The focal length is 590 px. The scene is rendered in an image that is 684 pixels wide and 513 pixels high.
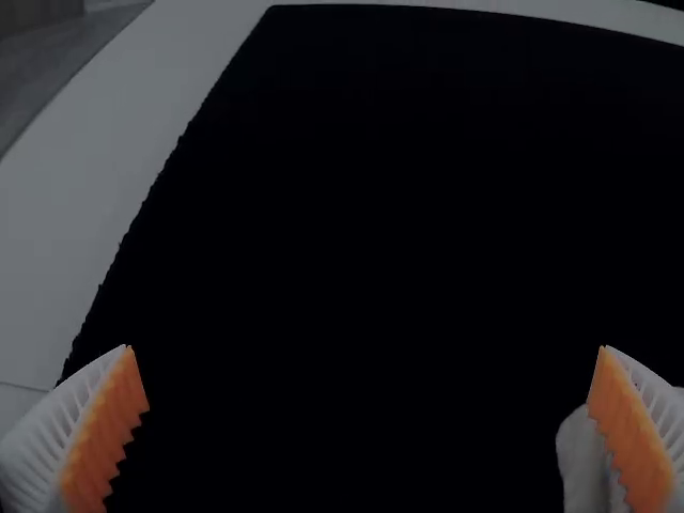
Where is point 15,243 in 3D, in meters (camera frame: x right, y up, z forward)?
(-0.259, 0.017, 0.351)

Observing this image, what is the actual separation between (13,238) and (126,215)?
9.8cm

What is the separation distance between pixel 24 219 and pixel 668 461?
0.43 m

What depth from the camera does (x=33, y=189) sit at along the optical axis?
39.8cm

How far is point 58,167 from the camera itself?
41.8cm

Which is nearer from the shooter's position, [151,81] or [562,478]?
[562,478]

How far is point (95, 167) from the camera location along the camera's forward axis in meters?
0.41

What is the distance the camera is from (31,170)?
0.42 metres

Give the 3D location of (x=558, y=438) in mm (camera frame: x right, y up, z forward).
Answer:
(80, -74, 234)

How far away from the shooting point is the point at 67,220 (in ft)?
1.20

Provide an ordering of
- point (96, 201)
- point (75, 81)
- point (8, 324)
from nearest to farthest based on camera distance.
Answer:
1. point (8, 324)
2. point (96, 201)
3. point (75, 81)

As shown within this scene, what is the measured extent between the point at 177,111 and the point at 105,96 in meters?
0.11

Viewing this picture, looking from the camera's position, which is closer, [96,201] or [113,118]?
[96,201]

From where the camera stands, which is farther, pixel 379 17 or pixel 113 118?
pixel 379 17

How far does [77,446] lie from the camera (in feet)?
0.27

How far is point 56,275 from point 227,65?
0.907 feet

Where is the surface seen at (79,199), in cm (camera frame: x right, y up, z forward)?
(-21.7, 5.0, 38.4)

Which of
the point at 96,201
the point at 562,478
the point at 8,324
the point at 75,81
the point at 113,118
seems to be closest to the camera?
the point at 562,478

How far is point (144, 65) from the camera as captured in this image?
0.56 metres

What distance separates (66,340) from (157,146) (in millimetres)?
196

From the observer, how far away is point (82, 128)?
1.522 ft

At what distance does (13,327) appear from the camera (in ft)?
0.97

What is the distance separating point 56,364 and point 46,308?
0.156ft
